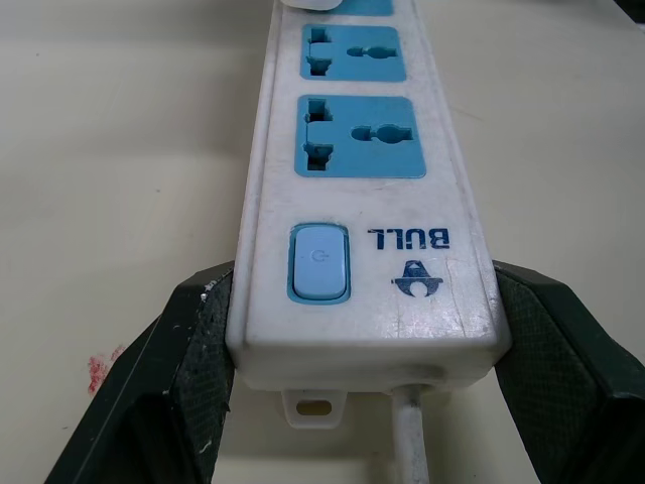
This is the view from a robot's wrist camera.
From the camera, how far is the blue switch at pixel column 319, row 264?
8.3 centimetres.
To pick up the blue switch at pixel column 319, row 264, how wide is it across?
1.3 centimetres.
